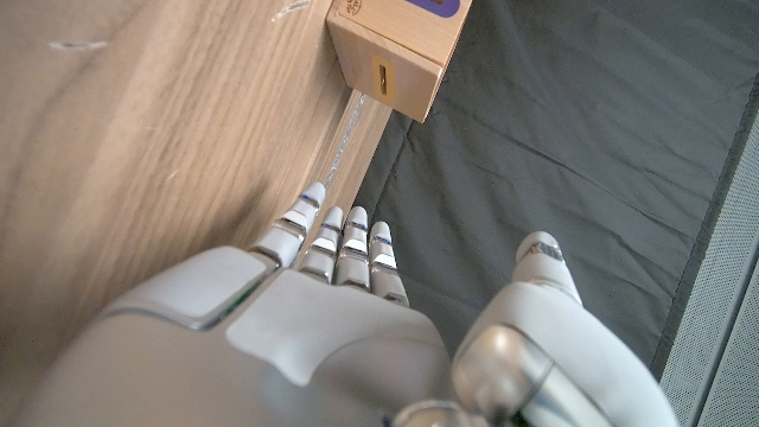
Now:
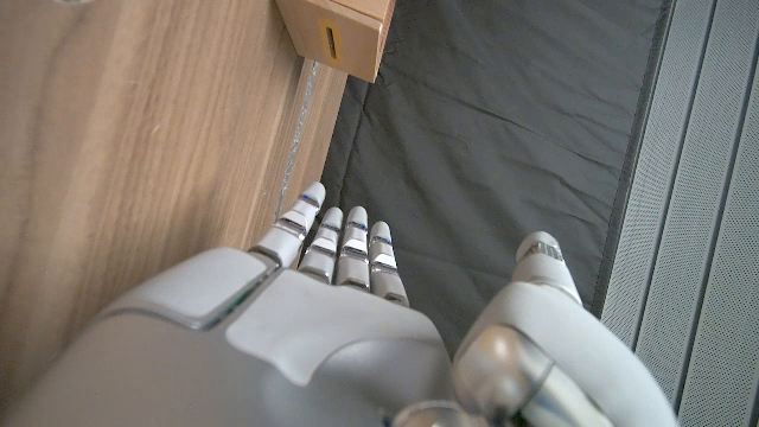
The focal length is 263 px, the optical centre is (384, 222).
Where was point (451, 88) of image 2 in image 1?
[502, 124]
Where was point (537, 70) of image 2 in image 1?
[603, 115]
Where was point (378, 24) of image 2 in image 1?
[438, 68]
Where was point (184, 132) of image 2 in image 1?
[207, 174]
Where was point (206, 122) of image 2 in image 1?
[235, 161]
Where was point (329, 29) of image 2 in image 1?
[382, 66]
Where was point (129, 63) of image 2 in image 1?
[148, 109]
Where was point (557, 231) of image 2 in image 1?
[609, 296]
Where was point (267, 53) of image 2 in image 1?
[314, 86]
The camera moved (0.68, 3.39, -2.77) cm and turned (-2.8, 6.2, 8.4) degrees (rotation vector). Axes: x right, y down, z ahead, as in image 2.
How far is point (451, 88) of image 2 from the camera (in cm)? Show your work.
In image 1: (502, 124)
Lens distortion: small, but non-square pixels can throw off triangulation
Depth by eye ~ 67.1 cm
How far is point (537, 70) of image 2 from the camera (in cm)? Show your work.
In image 1: (603, 115)
Lens distortion: small, but non-square pixels can throw off triangulation
Depth by eye ~ 70.4 cm
